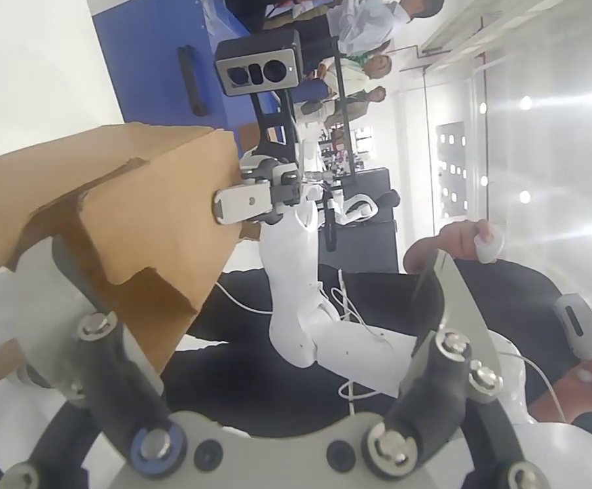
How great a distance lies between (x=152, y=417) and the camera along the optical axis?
0.065 meters

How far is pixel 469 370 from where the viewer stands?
83mm

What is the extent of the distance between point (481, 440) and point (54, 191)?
0.148 metres

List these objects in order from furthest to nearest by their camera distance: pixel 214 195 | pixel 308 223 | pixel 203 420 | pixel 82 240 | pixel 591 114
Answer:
pixel 591 114 → pixel 308 223 → pixel 214 195 → pixel 82 240 → pixel 203 420

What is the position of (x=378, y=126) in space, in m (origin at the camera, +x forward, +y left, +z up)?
(6.052, -1.595, 2.264)

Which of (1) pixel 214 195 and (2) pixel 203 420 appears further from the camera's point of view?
(1) pixel 214 195

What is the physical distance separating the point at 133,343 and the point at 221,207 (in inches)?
4.41

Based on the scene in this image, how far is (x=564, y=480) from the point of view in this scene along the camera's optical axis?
0.666 feet

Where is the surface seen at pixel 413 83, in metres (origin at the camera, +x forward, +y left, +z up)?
(6.246, -2.355, 3.216)

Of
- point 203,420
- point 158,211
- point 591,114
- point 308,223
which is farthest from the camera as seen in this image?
point 591,114

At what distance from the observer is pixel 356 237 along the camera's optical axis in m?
3.586

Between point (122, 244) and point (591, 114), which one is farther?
point (591, 114)

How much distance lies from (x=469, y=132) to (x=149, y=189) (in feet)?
24.203

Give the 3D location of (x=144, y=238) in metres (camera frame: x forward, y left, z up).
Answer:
(0.121, 0.060, 0.002)

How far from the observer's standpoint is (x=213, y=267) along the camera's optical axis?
6.98 inches

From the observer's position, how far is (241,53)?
0.228 m

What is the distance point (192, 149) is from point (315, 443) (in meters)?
0.140

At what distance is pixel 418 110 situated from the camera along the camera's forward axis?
6.265 metres

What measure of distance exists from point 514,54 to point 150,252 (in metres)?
7.342

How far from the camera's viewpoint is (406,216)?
6386mm

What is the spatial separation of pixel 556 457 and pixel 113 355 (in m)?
0.310

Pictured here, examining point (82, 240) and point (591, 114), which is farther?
point (591, 114)

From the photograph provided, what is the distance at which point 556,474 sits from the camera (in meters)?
0.209
